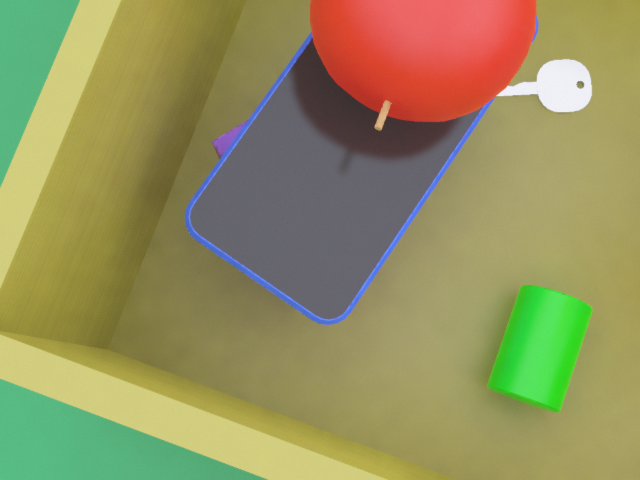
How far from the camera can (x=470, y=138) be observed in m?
0.454

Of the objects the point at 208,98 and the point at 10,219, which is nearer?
the point at 10,219

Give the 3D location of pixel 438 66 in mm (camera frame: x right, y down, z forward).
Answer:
(38, -55, 308)

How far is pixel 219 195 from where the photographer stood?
14.33 inches

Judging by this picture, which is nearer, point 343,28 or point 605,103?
point 343,28

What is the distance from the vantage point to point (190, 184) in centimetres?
44.9

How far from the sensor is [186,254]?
1.458 feet

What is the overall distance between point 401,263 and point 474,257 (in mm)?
34

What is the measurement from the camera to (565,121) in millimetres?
455

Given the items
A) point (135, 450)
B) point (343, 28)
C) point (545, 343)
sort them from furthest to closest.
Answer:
point (135, 450) → point (545, 343) → point (343, 28)

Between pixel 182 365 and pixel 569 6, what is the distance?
25.0 cm

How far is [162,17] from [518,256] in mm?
202

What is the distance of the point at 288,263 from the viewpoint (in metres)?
0.364

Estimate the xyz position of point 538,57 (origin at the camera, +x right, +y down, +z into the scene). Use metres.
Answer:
(0.104, -0.087, 0.460)

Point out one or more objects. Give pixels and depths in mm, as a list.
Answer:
- key (557, 87): 454 mm
- phone (320, 189): 368 mm

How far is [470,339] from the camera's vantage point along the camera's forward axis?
44.0 cm

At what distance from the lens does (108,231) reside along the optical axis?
0.367 metres

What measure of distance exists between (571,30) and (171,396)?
0.285 meters
